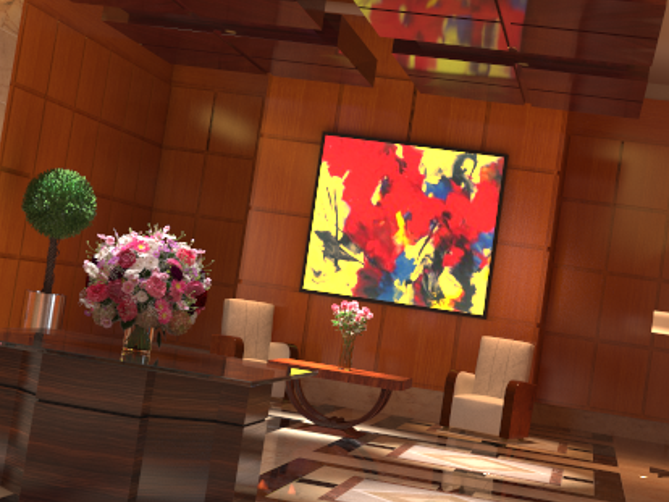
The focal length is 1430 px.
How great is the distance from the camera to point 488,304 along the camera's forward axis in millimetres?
14966

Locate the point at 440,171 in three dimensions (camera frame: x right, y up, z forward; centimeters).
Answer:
(111, 84, 1506)

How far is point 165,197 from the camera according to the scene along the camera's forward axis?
58.8ft

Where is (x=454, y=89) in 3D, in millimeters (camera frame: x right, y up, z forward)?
(1161, 1562, 13761)

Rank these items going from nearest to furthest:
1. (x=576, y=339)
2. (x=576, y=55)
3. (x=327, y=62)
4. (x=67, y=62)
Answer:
1. (x=576, y=55)
2. (x=327, y=62)
3. (x=67, y=62)
4. (x=576, y=339)

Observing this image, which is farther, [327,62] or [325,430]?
[327,62]

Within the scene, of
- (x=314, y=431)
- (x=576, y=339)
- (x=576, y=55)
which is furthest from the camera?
(x=576, y=339)

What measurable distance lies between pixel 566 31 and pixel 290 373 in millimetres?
4087

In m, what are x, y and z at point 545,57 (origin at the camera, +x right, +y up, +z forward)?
(1.76, 1.62, 11.90)

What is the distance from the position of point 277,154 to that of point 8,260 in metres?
3.22

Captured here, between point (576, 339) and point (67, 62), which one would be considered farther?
point (576, 339)

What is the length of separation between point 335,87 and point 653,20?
627 cm

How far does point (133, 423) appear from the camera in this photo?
663 cm

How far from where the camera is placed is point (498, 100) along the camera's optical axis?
14.1 metres

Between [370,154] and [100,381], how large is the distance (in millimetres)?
8803

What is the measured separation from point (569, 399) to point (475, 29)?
24.0 ft

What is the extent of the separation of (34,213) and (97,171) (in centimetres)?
276

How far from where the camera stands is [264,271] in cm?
1539

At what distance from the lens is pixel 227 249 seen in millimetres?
17731

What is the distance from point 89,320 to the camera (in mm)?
16262

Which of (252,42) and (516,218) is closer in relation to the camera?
(252,42)

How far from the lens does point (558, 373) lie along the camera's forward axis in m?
17.0

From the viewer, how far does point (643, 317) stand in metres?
16.8
